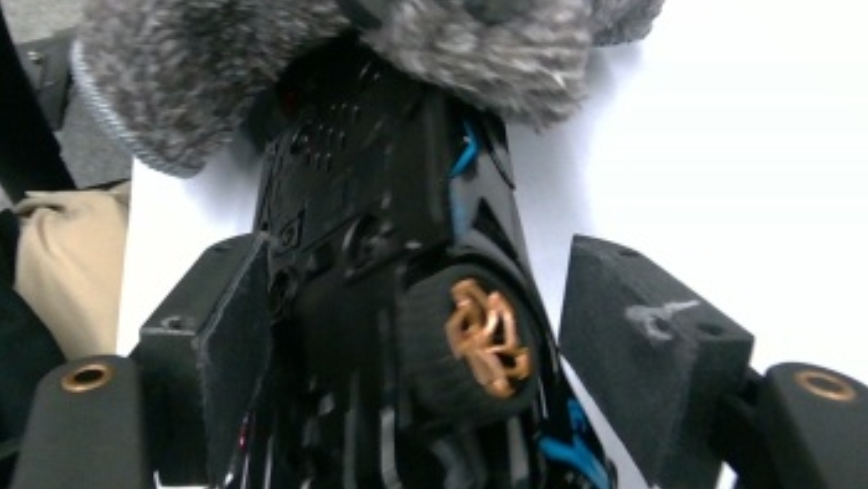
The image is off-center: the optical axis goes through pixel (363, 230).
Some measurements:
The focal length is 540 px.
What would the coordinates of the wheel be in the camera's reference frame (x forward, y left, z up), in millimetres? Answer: (76, -15, -13)
